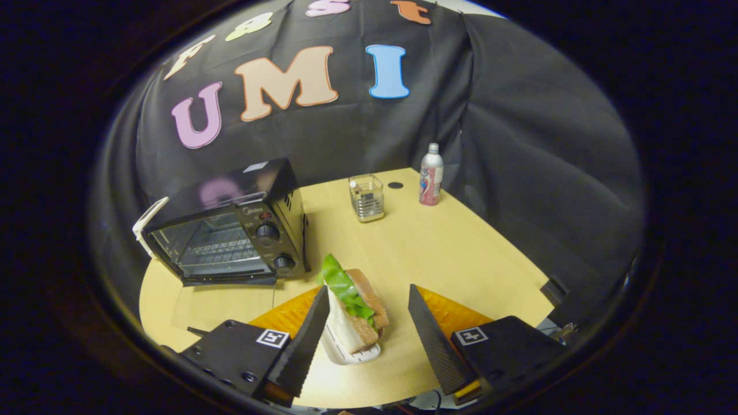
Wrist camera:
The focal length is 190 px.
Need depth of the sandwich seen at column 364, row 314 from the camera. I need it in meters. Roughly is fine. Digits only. 0.16
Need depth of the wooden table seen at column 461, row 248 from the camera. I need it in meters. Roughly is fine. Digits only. 0.37
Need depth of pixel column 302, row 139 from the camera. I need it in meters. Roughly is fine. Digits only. 0.62
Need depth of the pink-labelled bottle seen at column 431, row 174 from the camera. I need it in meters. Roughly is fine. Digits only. 0.48
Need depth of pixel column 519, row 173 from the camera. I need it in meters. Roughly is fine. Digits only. 0.60
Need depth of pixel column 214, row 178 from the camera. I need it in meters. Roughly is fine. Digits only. 0.33
